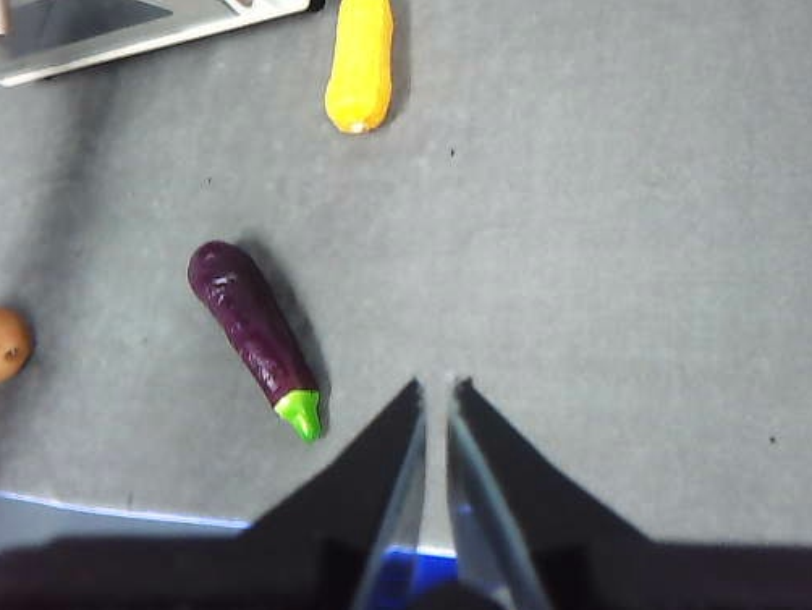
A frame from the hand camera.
For the gripper to distance itself from the purple eggplant, does it need to move left or right? Return JSON.

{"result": "right"}

Please indicate whether the yellow corn-like cob is to the right or left of the gripper jaws in the image. Return JSON.

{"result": "left"}

The purple eggplant remains still. In the picture, must the yellow corn-like cob travel down or up to get to it? Return JSON.

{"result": "down"}

